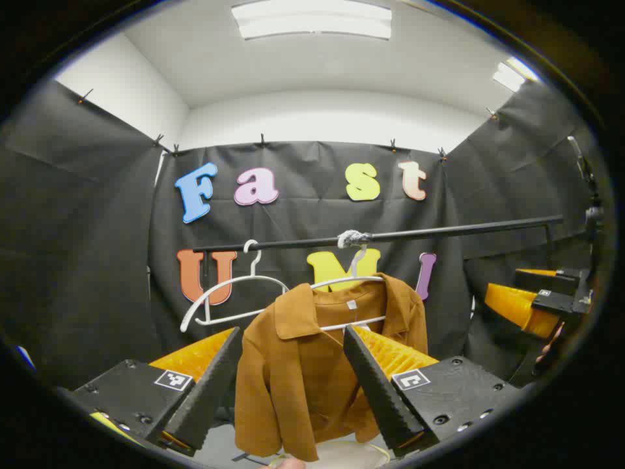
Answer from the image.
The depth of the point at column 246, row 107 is 158.6 cm.
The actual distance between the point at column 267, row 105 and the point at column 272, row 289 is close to 183.0 cm.
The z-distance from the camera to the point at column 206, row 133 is 154.4 cm.
